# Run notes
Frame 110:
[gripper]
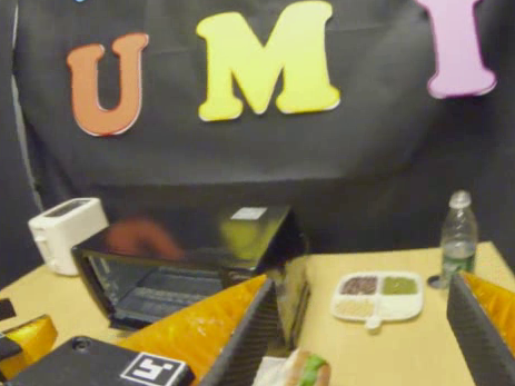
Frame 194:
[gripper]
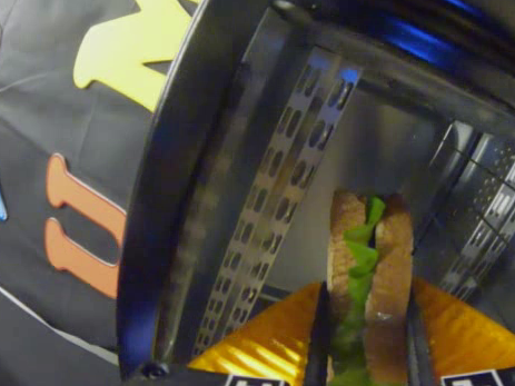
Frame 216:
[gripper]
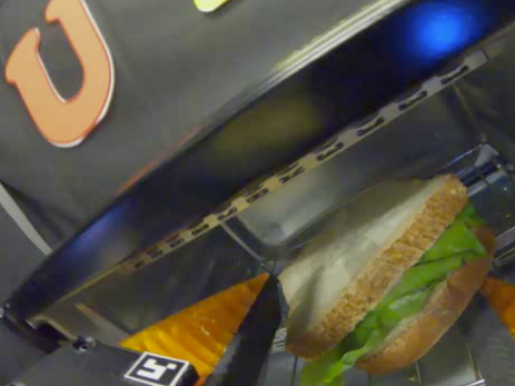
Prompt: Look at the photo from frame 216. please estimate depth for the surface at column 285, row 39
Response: 465 mm

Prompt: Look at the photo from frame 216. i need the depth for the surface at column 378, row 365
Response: 101 mm

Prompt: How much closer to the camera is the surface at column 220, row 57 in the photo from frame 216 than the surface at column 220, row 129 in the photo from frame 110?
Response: 422 mm

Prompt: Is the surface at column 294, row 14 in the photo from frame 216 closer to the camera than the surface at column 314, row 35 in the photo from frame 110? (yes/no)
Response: yes

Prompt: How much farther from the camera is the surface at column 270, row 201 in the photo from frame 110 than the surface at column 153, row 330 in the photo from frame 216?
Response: 827 mm

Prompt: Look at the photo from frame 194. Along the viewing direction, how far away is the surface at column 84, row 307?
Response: 689 mm

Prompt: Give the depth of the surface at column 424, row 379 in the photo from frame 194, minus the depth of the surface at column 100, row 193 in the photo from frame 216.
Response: -561 mm

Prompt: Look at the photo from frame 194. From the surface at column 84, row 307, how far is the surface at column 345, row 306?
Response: 752 mm

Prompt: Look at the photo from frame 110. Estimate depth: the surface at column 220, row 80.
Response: 869 mm

